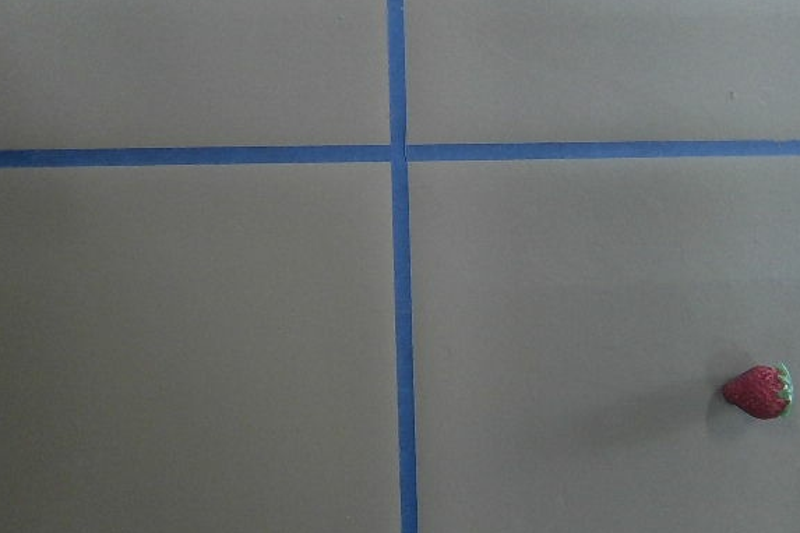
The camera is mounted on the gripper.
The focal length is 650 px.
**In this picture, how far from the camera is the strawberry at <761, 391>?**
37.6 cm

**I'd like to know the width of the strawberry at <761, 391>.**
3.3 cm

